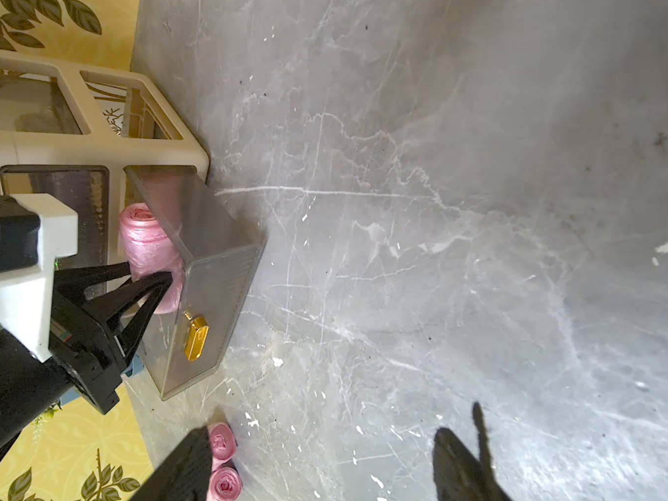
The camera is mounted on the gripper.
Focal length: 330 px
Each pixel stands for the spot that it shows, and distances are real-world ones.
What distance separates point (531, 198) from point (34, 230)?
24.8 cm
Need the closer of point (34, 230) and point (657, 457) to the camera.
Point (657, 457)
Depth of point (204, 490) from the viewer?
8.9 cm
I want to know how far point (558, 315) is from the camera.
15.3 cm
Distance of point (488, 451) from the lens?
18.3 cm
